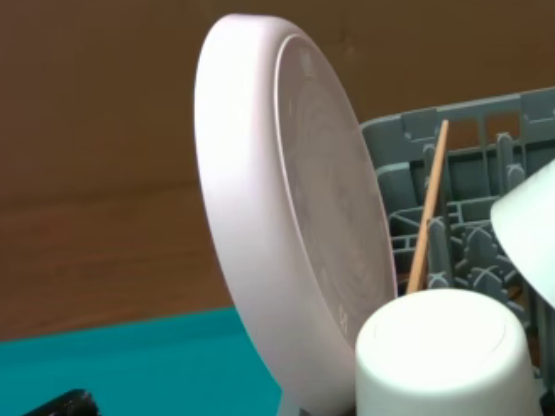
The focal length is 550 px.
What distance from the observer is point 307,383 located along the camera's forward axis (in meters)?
0.182

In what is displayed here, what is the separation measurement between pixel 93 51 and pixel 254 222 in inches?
22.88

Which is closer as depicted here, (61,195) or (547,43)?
(547,43)

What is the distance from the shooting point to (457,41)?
539mm

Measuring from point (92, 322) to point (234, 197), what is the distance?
37.6cm

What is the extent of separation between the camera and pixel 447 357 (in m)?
0.161

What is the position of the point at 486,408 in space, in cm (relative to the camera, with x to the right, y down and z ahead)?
(6.1, 5.9, 15.2)

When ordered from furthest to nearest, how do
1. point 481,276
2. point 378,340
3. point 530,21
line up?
point 530,21
point 481,276
point 378,340

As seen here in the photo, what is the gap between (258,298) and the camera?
16.7 centimetres

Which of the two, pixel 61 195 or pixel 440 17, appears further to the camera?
pixel 61 195

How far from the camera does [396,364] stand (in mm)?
165

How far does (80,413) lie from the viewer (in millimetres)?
94

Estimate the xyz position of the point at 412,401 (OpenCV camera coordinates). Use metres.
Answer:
(0.039, 0.057, 0.156)

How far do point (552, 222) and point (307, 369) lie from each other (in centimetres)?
13.8

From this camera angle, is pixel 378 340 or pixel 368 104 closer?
pixel 378 340

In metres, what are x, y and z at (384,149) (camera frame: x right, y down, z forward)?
(0.089, -0.048, 0.447)

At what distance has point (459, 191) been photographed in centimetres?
45.5

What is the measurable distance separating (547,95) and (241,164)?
0.329m

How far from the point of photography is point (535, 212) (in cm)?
24.8

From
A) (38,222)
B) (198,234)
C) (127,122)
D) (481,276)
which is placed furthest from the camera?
(38,222)

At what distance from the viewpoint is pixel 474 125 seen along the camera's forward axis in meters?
0.425

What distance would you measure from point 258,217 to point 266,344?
42 mm

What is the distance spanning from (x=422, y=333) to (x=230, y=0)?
1.646 feet
